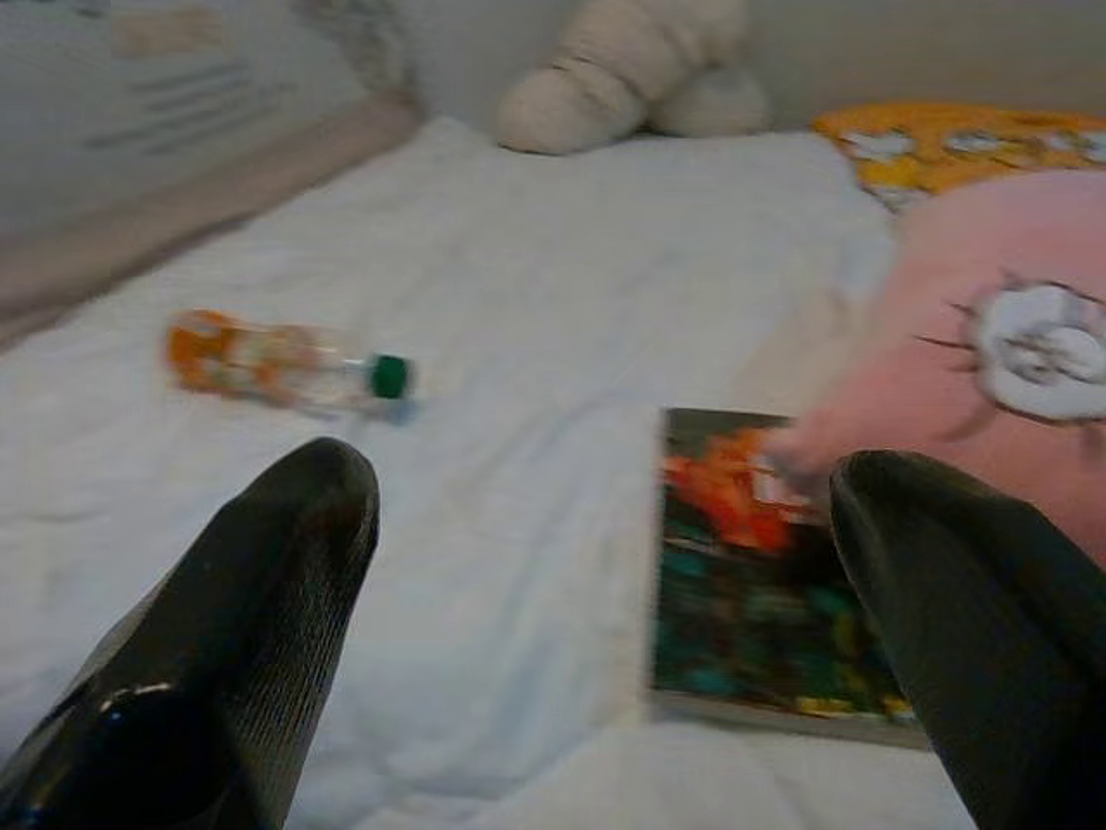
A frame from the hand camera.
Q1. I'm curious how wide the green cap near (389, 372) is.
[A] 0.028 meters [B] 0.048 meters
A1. [A]

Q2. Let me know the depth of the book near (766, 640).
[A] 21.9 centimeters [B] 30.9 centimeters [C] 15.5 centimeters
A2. [B]

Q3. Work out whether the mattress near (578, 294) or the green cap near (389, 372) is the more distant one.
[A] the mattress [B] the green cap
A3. [A]

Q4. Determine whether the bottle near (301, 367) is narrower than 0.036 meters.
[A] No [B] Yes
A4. [A]

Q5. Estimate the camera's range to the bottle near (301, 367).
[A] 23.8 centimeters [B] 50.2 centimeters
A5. [B]

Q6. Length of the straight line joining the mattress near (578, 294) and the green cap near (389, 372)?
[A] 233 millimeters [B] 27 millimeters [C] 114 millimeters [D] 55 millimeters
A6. [A]

